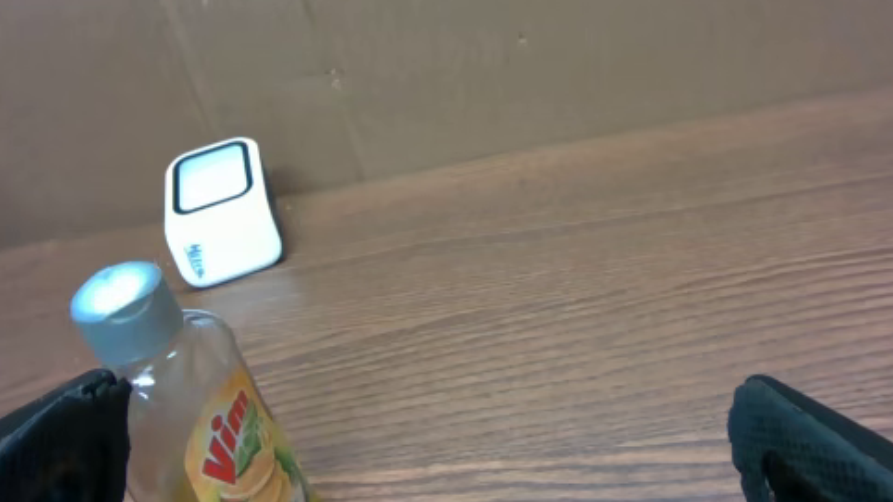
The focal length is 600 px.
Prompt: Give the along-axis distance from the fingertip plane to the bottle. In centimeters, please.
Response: 9 cm.

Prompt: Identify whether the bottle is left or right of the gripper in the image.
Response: Left.

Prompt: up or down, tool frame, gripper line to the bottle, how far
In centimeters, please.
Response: Down 12 cm.

